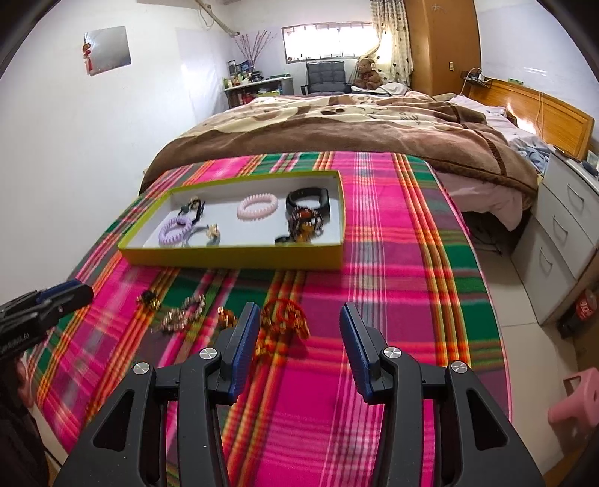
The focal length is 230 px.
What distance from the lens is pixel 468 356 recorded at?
0.126 meters

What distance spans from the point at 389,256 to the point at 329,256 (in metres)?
0.064

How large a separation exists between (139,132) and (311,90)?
6.259 ft

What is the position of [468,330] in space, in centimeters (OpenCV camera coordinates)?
(13.9, 7.0, 14.2)

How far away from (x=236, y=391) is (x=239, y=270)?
6.57 inches

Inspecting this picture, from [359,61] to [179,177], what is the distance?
2657mm

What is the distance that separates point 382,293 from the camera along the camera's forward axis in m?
0.186

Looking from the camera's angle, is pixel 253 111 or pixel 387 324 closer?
pixel 387 324

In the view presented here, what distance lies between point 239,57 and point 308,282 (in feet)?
10.641

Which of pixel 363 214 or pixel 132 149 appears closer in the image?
pixel 363 214

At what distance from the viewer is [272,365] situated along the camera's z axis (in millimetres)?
150

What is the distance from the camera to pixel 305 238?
232 millimetres

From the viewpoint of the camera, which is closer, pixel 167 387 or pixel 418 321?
pixel 167 387

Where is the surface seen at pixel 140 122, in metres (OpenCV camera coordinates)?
(-1.192, -0.925, 1.254)

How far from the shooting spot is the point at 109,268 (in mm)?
255

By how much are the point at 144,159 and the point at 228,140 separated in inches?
43.30

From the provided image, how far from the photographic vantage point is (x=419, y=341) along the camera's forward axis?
0.147 metres

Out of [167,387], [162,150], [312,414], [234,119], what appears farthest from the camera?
[234,119]

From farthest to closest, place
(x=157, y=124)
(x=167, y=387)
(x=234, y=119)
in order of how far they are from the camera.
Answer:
(x=157, y=124)
(x=234, y=119)
(x=167, y=387)

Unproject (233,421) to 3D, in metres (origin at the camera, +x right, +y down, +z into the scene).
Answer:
(-0.045, 0.120, 0.118)

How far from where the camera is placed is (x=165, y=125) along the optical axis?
4.998 ft

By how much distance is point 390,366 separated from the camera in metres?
0.069

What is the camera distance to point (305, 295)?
7.66 inches
